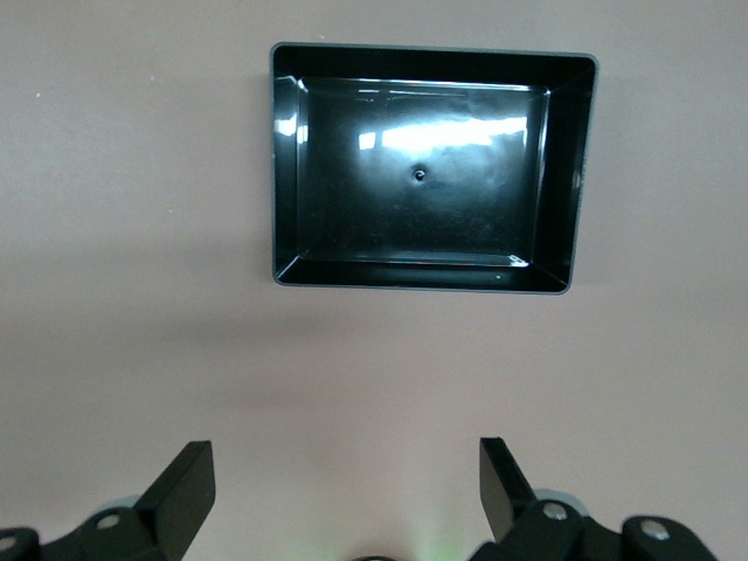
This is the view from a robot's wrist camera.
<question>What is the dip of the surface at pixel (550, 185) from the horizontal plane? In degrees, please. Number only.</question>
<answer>83</answer>
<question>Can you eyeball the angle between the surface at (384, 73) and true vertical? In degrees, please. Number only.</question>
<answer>11</answer>
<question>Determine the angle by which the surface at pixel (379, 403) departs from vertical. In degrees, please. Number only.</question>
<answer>90</answer>
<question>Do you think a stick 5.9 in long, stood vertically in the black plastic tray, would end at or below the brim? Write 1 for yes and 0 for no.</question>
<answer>0</answer>
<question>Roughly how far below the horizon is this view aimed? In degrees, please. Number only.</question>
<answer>77</answer>
